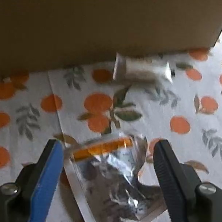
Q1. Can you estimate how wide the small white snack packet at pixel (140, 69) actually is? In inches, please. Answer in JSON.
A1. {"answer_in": 1.0}

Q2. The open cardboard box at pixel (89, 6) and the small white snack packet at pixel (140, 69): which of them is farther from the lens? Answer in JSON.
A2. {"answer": "small white snack packet"}

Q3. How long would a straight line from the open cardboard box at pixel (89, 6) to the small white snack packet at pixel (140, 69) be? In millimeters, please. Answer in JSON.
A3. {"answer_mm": 84}

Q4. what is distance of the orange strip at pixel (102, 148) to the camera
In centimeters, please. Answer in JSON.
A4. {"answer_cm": 17.1}

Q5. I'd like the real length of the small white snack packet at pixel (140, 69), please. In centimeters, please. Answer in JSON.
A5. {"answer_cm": 6.4}

